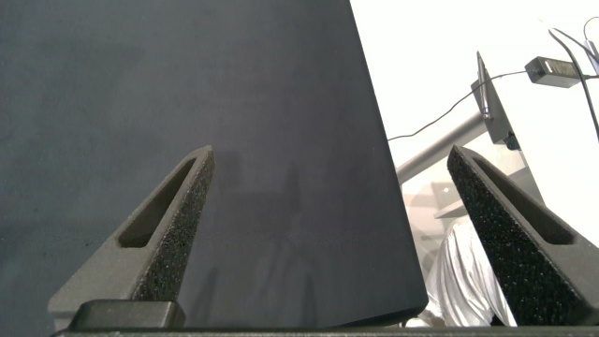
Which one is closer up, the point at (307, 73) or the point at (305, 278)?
point at (305, 278)

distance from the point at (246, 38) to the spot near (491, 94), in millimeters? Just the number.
558

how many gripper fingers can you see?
there are two gripper fingers in view.

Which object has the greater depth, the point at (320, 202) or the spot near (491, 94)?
spot near (491, 94)

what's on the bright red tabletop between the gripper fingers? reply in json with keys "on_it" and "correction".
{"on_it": null, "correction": "the tabletop between the fingers is dark grey or black, not bright red, and nothing is sitting on it there"}

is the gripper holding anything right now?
no, it's empty.

